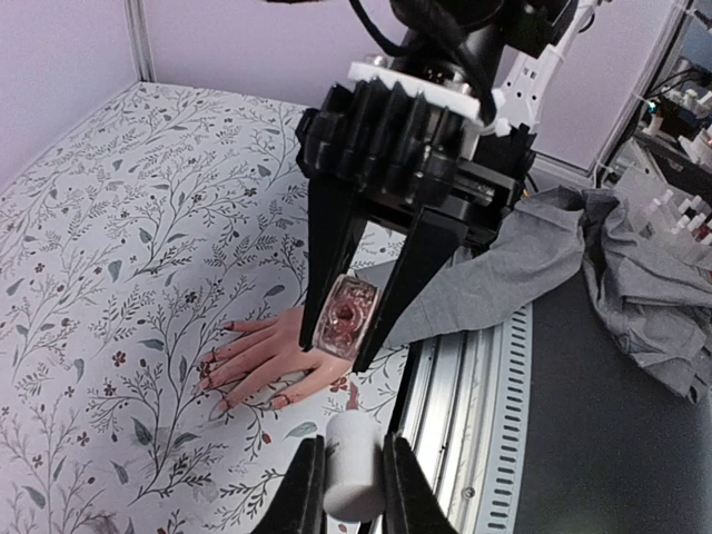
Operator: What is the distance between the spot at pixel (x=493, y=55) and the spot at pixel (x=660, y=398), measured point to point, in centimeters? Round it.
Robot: 47 cm.
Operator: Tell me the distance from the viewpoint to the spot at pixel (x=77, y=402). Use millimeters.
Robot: 294 mm.
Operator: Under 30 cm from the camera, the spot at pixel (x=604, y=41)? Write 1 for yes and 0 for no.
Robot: 0
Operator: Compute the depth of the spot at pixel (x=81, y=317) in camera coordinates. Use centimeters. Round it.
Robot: 35 cm.
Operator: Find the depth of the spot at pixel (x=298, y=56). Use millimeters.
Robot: 652 mm.
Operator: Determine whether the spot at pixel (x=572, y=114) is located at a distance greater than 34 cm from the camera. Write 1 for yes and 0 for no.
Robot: 1
